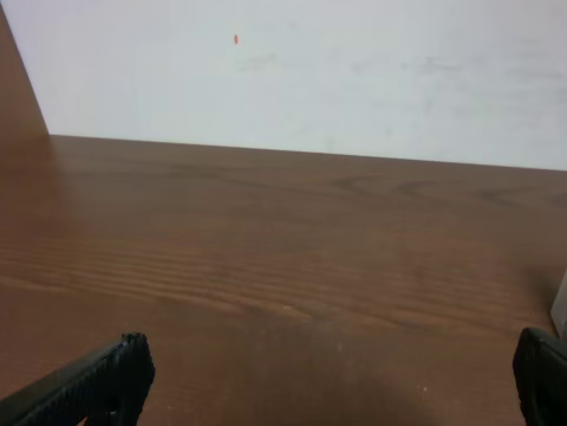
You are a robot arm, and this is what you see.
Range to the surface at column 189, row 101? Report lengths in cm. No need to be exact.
63 cm.
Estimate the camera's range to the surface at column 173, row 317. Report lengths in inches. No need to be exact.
13 in.
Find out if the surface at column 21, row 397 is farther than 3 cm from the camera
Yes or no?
Yes.
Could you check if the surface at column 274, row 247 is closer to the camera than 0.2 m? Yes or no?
No.
